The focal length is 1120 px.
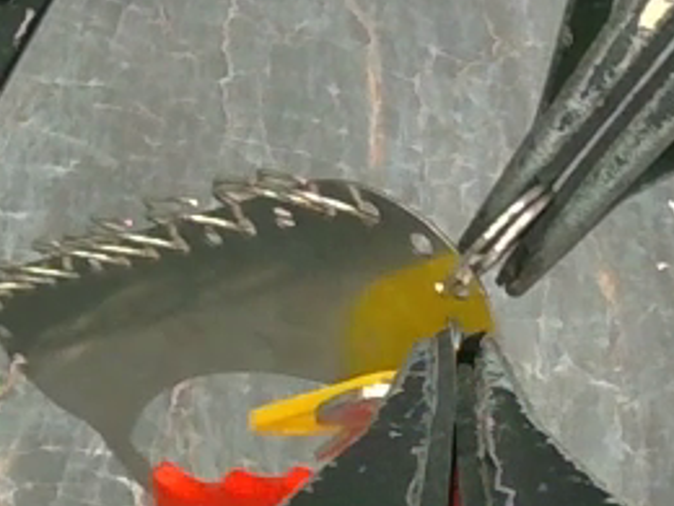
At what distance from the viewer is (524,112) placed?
0.635 meters

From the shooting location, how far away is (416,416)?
111 mm

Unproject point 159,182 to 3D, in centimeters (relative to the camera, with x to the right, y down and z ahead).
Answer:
(-7.3, -3.0, 48.4)

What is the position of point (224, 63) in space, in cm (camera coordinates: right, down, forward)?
(-4.9, -8.7, 52.0)

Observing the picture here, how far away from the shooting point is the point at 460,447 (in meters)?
0.105

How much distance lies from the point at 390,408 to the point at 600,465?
50.6 cm

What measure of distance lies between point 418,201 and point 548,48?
16.1 centimetres

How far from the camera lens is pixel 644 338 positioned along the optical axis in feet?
2.105

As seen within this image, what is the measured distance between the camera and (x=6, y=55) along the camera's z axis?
459 millimetres

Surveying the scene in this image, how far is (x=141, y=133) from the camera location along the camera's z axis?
48.4 cm

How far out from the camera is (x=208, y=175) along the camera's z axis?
1.635 ft

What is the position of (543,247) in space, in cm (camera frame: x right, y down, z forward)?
(3.0, -0.1, 16.1)

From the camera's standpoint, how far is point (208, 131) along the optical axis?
0.505 m

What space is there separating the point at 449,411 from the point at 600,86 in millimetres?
63

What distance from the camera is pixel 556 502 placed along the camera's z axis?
0.289 feet
